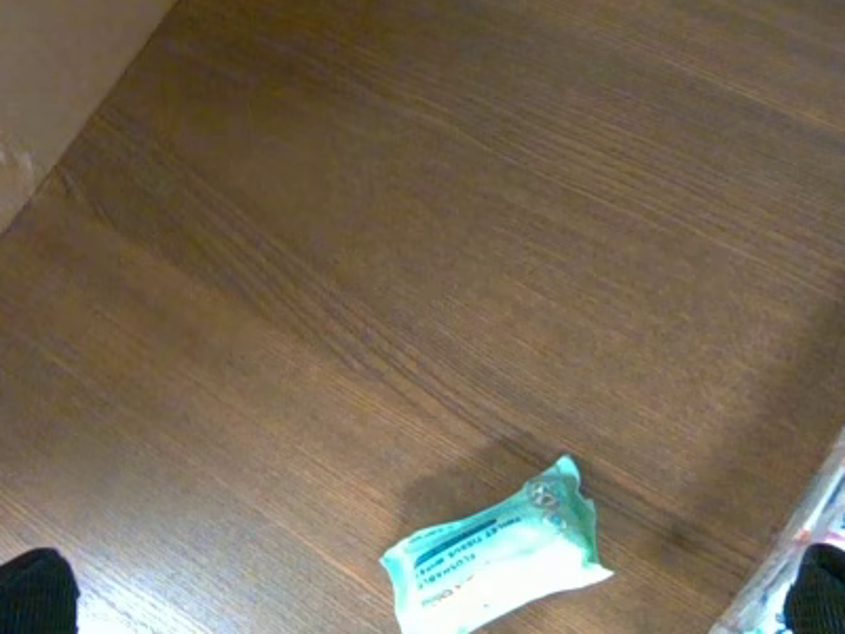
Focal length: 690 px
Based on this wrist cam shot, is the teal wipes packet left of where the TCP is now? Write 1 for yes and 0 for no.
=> 0
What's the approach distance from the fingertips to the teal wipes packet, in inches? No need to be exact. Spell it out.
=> Seven inches
